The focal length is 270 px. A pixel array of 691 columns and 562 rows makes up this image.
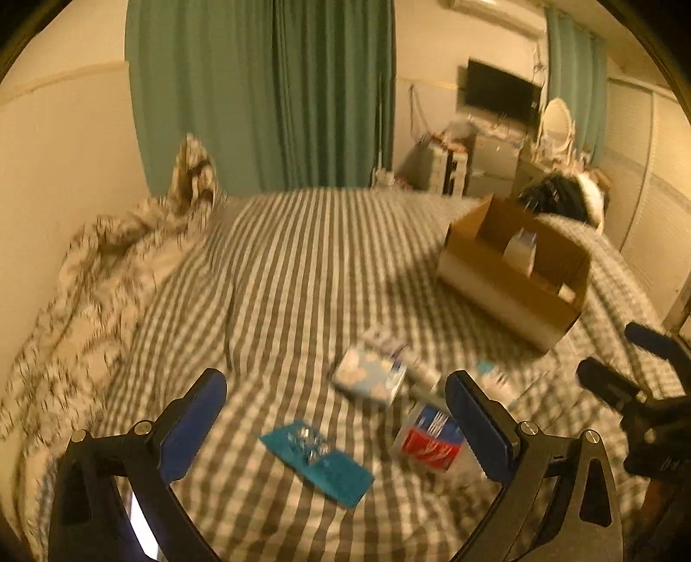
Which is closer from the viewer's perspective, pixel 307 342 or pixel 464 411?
pixel 464 411

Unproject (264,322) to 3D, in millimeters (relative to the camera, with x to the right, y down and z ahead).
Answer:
(-96, 36, 352)

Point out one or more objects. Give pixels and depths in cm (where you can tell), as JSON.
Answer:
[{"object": "black screen", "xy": [501, 91]}, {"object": "pale blue packet", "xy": [372, 381], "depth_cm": 28.0}, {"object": "teal blister pack", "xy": [318, 463], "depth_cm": 18.8}, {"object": "crumpled patterned blanket", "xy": [108, 268], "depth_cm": 39.8}, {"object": "mirror", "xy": [557, 126]}]

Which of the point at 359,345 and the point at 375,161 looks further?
the point at 375,161

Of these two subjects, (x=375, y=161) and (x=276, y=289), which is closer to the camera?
(x=276, y=289)

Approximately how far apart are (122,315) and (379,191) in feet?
2.063

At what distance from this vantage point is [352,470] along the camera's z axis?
198 millimetres

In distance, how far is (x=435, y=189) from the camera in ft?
5.467

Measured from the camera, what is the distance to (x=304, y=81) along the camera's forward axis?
1.587 meters

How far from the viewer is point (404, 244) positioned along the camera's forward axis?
1.551 ft

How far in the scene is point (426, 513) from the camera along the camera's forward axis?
0.518 ft

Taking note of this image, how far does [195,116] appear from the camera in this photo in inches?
30.60

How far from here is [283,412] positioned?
25.3 cm

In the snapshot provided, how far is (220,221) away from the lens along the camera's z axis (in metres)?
0.558

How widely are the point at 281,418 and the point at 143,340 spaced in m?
0.245

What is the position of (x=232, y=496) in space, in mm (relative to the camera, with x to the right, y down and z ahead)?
(-70, 136, 134)

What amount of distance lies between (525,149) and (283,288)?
7.791 ft

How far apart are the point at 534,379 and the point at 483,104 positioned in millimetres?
2234
